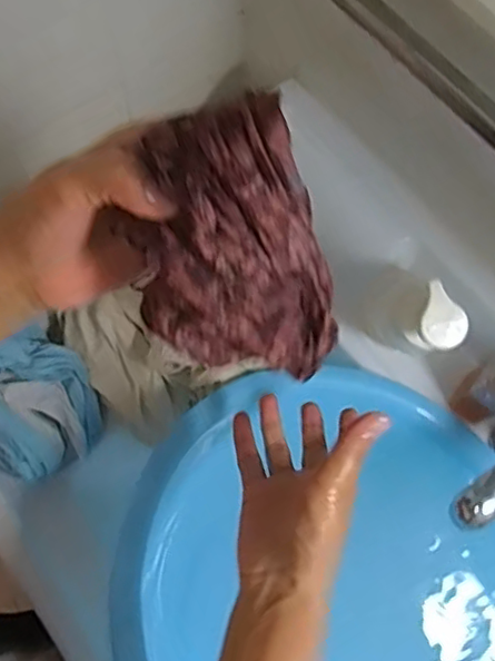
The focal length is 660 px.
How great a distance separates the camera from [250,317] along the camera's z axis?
0.975ft

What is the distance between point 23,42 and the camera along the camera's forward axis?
19.83 inches

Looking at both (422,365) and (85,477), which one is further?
(422,365)

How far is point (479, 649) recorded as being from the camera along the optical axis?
567mm

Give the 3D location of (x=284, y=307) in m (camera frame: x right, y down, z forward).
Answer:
(0.017, -0.011, 0.312)

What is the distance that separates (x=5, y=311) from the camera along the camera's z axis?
31.6 centimetres

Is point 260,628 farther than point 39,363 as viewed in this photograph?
No

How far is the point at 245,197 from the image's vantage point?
9.79 inches

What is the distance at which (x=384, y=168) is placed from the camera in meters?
0.641

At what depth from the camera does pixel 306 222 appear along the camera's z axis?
0.919 feet

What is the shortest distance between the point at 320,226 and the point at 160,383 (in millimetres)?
229

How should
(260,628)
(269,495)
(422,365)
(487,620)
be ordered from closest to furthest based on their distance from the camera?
(260,628), (269,495), (487,620), (422,365)

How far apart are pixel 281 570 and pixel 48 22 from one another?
432 mm

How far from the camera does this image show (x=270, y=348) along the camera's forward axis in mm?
317

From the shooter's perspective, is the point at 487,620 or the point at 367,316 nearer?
the point at 487,620

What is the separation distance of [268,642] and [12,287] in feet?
0.746

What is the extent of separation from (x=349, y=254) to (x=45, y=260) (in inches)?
16.34

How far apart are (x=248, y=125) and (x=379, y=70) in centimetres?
44.2

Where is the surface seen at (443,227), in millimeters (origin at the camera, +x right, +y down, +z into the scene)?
(181, -96, 613)

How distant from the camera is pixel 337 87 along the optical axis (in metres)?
0.646

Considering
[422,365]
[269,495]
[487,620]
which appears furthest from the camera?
[422,365]

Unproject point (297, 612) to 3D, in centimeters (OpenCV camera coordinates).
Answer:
(2.6, 15.1, 36.2)

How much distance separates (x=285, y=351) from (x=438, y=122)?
385mm
